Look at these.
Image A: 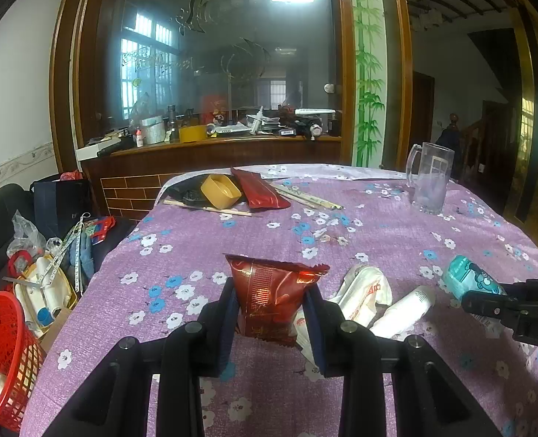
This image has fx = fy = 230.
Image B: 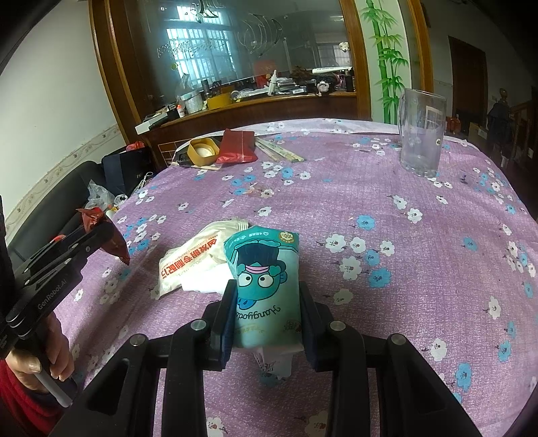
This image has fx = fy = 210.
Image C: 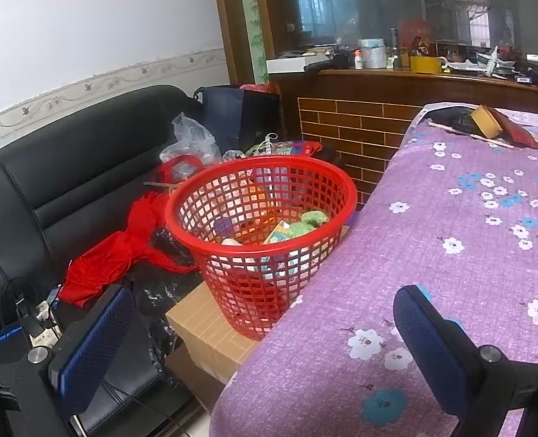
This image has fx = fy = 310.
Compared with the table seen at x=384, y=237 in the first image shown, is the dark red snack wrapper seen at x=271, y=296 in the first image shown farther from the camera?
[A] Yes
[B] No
[B]
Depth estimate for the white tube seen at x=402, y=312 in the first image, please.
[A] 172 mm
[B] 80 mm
[A]
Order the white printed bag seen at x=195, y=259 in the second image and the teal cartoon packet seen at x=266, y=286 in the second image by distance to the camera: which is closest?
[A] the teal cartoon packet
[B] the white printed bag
[A]
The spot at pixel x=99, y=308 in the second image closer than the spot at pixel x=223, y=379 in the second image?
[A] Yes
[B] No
[B]
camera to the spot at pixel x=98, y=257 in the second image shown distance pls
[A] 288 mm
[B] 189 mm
[A]
